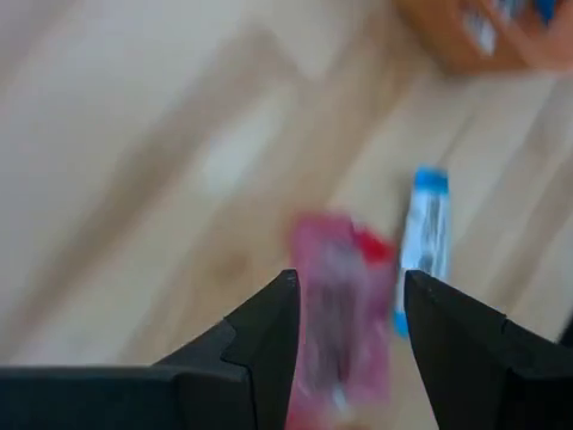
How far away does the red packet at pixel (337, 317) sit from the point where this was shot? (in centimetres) About 20.9 centimetres
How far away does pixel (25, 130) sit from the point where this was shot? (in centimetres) About 15.7 centimetres
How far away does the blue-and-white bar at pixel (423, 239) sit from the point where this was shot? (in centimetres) About 21.0 centimetres
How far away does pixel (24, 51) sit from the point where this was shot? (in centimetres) About 15.4 centimetres
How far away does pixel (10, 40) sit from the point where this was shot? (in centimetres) About 15.2 centimetres
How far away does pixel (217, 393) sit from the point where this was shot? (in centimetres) About 4.6 centimetres
